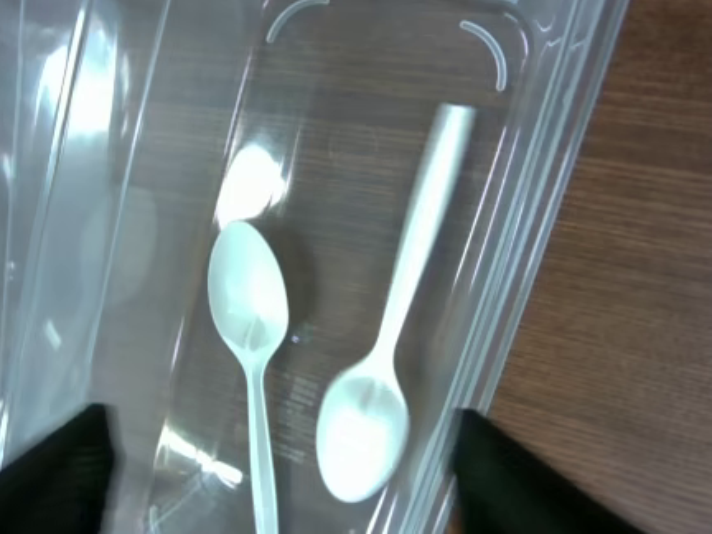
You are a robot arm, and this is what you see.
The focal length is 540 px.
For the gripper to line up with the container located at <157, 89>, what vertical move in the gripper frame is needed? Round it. up: 1 inch
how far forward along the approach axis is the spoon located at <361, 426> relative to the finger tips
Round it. roughly 4 inches
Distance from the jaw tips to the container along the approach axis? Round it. roughly 7 inches
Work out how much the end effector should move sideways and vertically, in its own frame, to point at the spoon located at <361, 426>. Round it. right: 1 inch and down: 4 inches
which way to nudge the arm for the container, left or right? left
